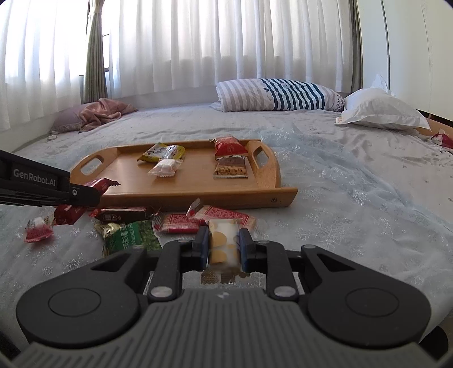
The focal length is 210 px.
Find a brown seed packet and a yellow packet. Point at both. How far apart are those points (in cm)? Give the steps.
Brown seed packet: at (228, 166), depth ≈ 35.0 cm
Yellow packet: at (159, 151), depth ≈ 43.0 cm
Offset in the image plane ≈ 14.9 cm
Depth offset = 43.0 - 35.0 = 8.0 cm
Straight-line distance = √(offset in the image plane² + depth offset²) = √(14.9² + 8.0²) = 16.9 cm
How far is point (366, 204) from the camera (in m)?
0.250
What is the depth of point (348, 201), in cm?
26.4
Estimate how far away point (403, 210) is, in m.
0.217
